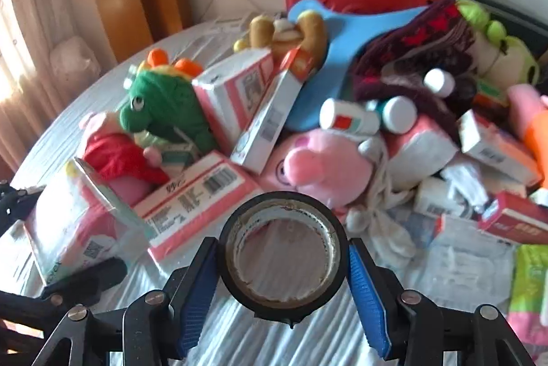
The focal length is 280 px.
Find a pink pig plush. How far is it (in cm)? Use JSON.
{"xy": [322, 164], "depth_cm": 23.7}
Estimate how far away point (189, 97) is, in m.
0.296
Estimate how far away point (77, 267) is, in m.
0.108
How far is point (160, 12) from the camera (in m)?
0.752
